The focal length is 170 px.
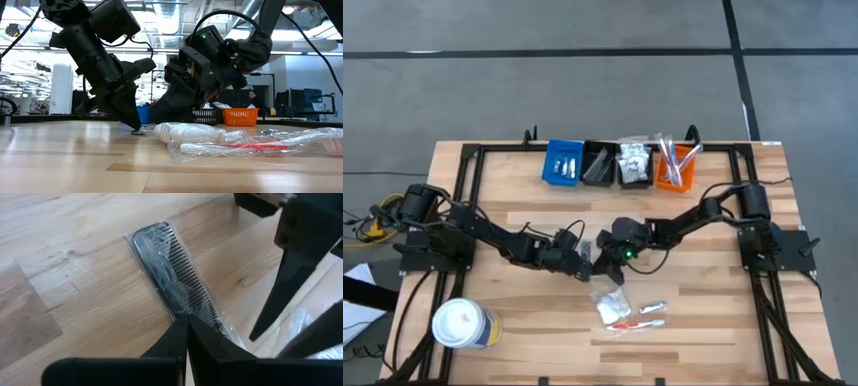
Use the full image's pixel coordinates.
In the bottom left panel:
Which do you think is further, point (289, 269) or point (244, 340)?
point (244, 340)

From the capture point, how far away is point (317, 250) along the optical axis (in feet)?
0.304

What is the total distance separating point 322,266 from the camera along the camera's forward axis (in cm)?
17.3

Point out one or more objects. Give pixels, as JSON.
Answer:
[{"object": "black comb", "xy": [171, 273]}]

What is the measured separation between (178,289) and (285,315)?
0.108 m

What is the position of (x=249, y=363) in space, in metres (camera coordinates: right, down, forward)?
(0.017, 0.016, 0.037)

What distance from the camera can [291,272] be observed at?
101 mm

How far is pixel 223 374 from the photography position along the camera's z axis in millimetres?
51

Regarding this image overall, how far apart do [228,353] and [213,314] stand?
0.204ft

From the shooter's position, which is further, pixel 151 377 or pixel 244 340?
pixel 244 340

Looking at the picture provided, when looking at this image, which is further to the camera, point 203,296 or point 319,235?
point 203,296

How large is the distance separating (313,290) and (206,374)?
0.162 m

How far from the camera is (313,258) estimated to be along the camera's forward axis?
9.4 centimetres

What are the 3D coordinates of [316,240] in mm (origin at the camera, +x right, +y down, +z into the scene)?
(77, -27, 92)

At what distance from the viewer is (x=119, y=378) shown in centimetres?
3.5

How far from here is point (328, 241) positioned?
0.293 feet

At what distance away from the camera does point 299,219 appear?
0.093 metres
